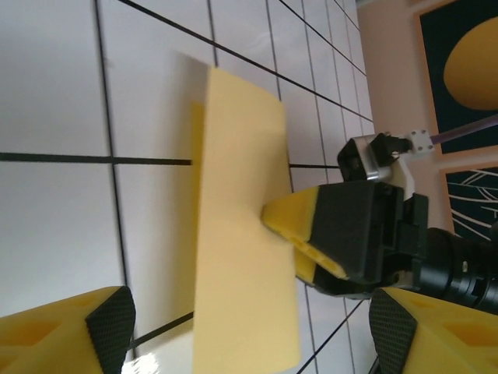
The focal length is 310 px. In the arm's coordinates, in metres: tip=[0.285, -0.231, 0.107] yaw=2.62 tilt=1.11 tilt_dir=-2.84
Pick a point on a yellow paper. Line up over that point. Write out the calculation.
Yellow paper: at (246, 330)
Spot straight below the gripper: (89, 289)
Error right in the image ≈ 0.084 m
Error up in the image ≈ -0.027 m
Image right, in the arm's axes = (cos(yaw), sin(yaw)) = (cos(2.62), sin(2.62)) = (-0.867, 0.498)
Image up, in the arm's axes = (-sin(yaw), cos(yaw)) = (-0.498, -0.867)
Move = error right · image right + error up · image up = 0.084 · (-0.867, 0.498) + (-0.027) · (-0.498, -0.867) = (-0.059, 0.065) m
Target = tip + move = (0.285, -0.231) + (-0.059, 0.065) = (0.226, -0.166) m
Distance to move = √((-0.059)² + 0.065²) = 0.088 m
Lined up already (within 0.02 m)? 0.088 ≥ 0.02, so no
